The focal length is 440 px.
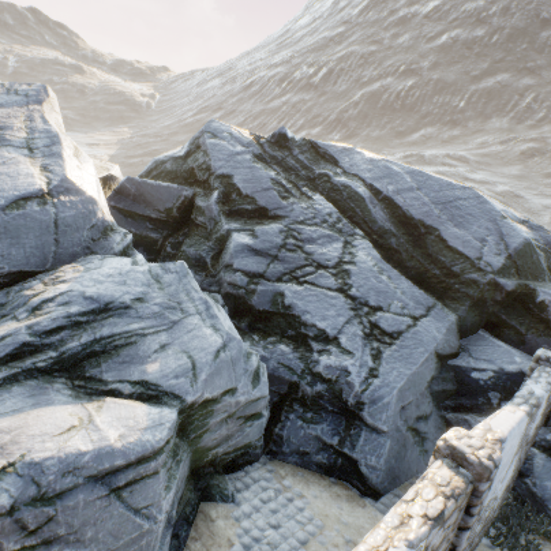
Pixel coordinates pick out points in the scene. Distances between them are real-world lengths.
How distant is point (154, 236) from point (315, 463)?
9097 mm

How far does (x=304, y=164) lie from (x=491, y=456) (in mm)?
11429

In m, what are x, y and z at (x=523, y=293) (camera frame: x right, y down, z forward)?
(7.05, 0.45, 13.48)

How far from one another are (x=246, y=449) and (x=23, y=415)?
4.65 m

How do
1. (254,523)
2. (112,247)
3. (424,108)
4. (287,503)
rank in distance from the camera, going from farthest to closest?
1. (424,108)
2. (112,247)
3. (287,503)
4. (254,523)

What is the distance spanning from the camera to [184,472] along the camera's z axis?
306 inches

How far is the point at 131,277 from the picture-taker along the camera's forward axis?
974 cm

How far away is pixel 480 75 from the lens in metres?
76.5

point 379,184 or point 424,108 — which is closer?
point 379,184

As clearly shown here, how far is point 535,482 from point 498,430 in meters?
4.19

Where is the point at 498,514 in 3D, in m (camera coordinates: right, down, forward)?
(4.63, 5.00, 10.20)

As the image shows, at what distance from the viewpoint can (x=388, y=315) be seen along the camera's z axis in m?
11.3

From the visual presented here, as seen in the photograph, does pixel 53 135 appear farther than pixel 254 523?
Yes

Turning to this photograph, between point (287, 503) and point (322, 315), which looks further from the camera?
point (322, 315)

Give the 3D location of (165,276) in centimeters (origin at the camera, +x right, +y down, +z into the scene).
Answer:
(-267, -2, 1026)

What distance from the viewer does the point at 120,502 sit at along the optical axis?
243 inches

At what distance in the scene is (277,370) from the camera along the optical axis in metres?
10.4

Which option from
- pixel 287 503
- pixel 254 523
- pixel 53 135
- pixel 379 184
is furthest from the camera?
pixel 379 184

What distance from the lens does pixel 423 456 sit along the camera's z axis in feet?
36.9

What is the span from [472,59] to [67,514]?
92.2m

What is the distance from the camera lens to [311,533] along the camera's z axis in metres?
8.64

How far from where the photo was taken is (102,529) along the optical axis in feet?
19.8

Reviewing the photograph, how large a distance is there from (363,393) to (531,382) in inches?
141
